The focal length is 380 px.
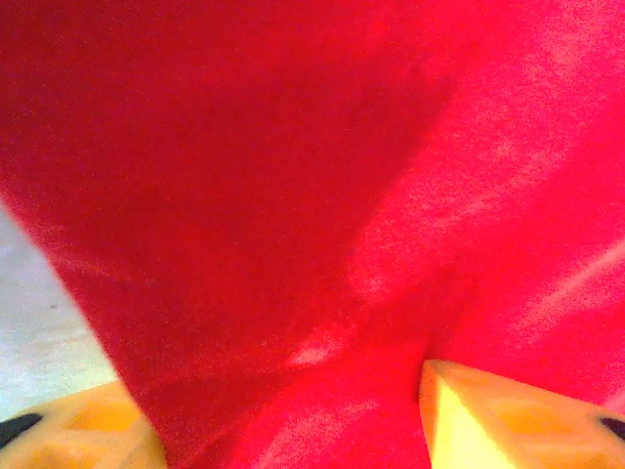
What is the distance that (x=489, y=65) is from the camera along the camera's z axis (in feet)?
0.26

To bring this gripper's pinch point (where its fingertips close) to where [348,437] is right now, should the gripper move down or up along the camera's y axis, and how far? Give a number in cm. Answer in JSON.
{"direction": "down", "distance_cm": 2.2}

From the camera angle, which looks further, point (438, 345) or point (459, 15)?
point (438, 345)

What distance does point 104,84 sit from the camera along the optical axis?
0.199 ft

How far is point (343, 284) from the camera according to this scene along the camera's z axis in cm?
8.5

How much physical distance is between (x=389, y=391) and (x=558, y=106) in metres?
0.08

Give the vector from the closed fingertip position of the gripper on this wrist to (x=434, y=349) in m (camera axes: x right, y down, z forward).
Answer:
(0.030, -0.001, 0.002)

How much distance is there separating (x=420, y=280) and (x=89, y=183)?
0.231 ft

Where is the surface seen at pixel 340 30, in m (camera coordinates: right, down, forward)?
(0.005, -0.036, 0.068)

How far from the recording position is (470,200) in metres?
0.09

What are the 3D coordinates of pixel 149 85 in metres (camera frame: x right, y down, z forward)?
(-0.027, -0.025, 0.063)

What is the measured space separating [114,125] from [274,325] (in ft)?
0.16

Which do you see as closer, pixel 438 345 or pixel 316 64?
pixel 316 64

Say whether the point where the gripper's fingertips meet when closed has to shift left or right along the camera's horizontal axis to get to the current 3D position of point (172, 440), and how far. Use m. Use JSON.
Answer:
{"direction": "left", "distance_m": 0.026}

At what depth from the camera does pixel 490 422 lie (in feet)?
0.20

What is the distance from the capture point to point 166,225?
0.232ft

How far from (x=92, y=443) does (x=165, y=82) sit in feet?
0.19

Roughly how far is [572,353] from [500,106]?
74mm

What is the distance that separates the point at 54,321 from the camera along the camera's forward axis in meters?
0.07

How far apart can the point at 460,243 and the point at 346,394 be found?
46mm

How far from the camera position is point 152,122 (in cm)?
6.5

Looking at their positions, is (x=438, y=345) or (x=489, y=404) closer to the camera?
(x=489, y=404)

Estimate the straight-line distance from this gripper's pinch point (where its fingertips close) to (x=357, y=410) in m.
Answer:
0.02

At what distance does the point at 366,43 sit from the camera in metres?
0.07

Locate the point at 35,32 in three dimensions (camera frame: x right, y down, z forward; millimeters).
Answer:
(-40, -29, 54)
